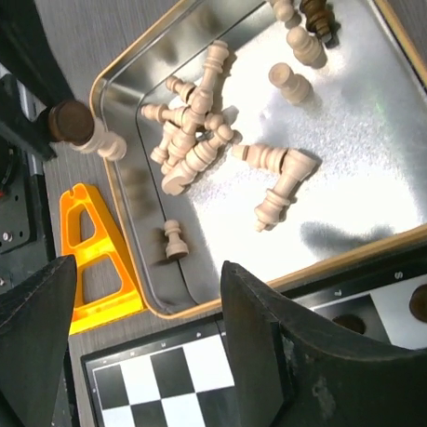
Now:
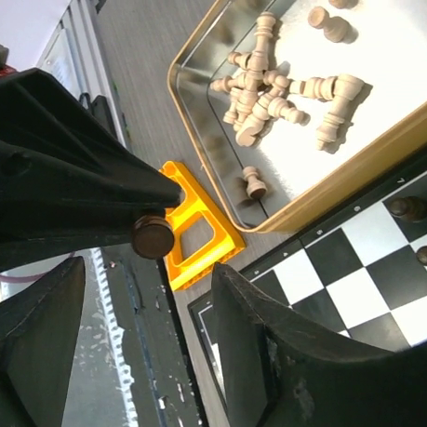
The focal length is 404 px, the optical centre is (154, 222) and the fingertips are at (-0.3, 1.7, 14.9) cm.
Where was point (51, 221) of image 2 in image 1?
out of view
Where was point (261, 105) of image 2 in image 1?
[197, 154]
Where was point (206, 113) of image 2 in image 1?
[131, 139]
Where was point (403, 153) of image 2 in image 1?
[348, 264]
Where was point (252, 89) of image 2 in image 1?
[190, 133]
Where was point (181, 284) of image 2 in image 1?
[79, 329]
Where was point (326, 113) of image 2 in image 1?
[270, 189]
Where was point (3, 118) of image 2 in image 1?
out of view
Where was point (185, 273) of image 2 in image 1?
[85, 318]
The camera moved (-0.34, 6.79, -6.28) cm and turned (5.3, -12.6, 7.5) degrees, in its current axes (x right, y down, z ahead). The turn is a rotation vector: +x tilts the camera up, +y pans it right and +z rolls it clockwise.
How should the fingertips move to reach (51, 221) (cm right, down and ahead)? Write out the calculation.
Same point in image 1: out of view, so can't triangulate
Depth ≈ 15.0 cm
Right of the camera = (x - centre x) · depth / focal length = (51 - 154) · 15.0 / 404 = -3.8 cm
Down from the camera = (y - centre y) · depth / focal length = (221 - 222) · 15.0 / 404 = 0.0 cm
Offset = (right, down, depth) - fingertips = (-3.8, 0.0, 15.0) - (-0.3, 1.7, 14.9) = (-3.5, -1.7, 0.1) cm
Between the fingers? maybe
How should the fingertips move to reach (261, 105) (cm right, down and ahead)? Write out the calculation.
Same point in image 1: (197, 154)
Lens distortion: small
With the camera's turn undone = (197, 154) rotated by (-5.3, 12.6, -7.5) degrees = (282, 179)
Disparity in y = 179 - 105 = 74 px
Pixels from centre = 179 - 222 = -43 px
Depth = (focal length · move down - pixels from centre · move ahead) / disparity = (404 · 6.79 - (-43) · (-6.28)) / 74 = (2743.16 - 270.04) / 74 = 2473.12 / 74 = 33.4 cm
Right of the camera ≈ 9.0 cm
Down from the camera ≈ -9.7 cm
Offset = (right, down, depth) - fingertips = (9.0, -9.7, 33.4) - (-0.3, 1.7, 14.9) = (9.3, -11.4, 18.5) cm
Between the fingers? no
